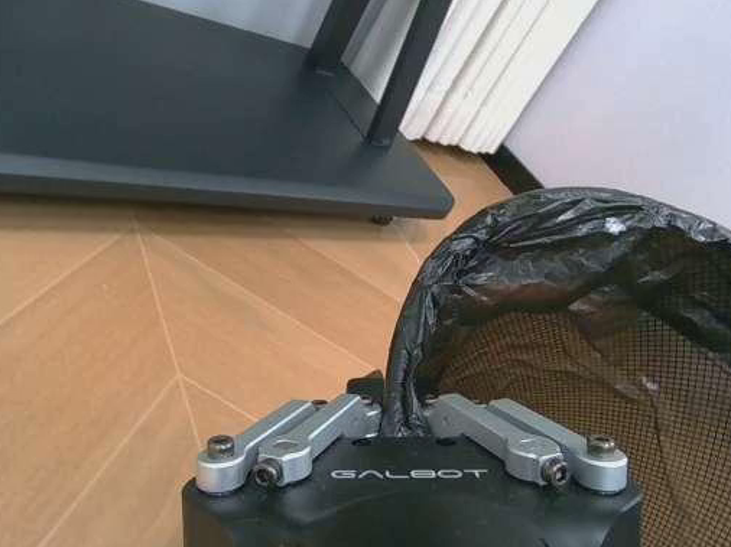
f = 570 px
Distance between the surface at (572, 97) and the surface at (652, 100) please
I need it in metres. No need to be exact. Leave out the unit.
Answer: 0.16
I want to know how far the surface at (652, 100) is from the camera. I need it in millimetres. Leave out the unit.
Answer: 998
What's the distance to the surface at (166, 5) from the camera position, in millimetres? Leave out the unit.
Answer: 861
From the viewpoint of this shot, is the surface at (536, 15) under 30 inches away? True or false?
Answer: False.
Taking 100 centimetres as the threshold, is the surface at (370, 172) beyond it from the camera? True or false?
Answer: False.
